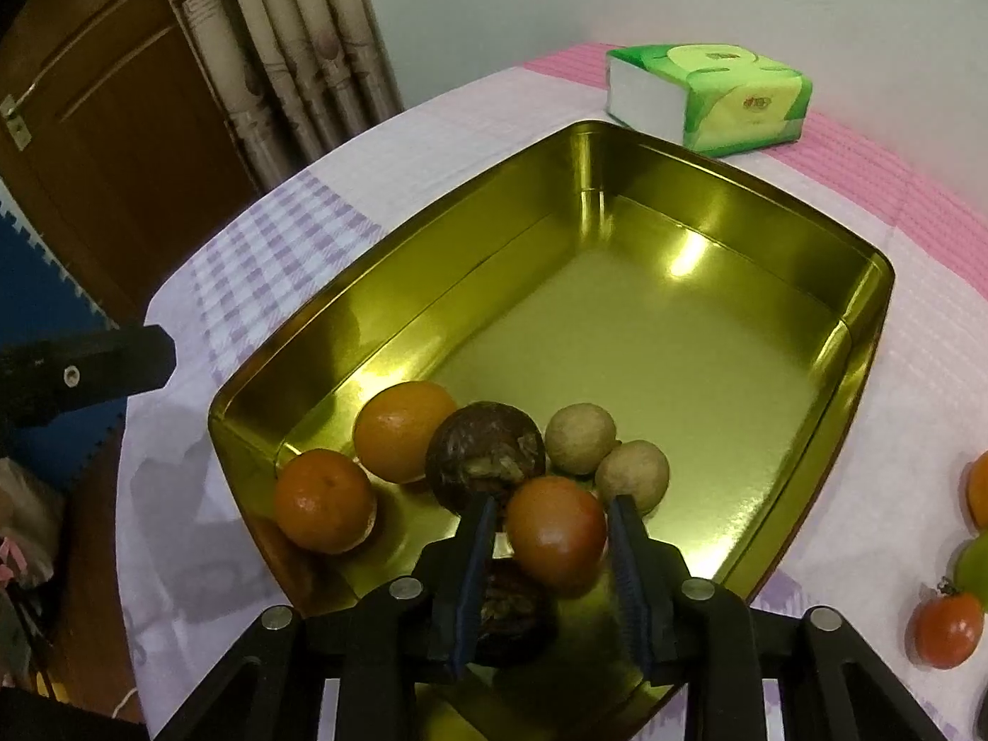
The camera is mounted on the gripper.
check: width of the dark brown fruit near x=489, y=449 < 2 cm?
no
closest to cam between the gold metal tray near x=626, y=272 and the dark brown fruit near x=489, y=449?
dark brown fruit
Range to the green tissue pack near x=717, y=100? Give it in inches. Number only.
8.5
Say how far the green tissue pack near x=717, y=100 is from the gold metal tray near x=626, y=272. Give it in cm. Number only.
14.5
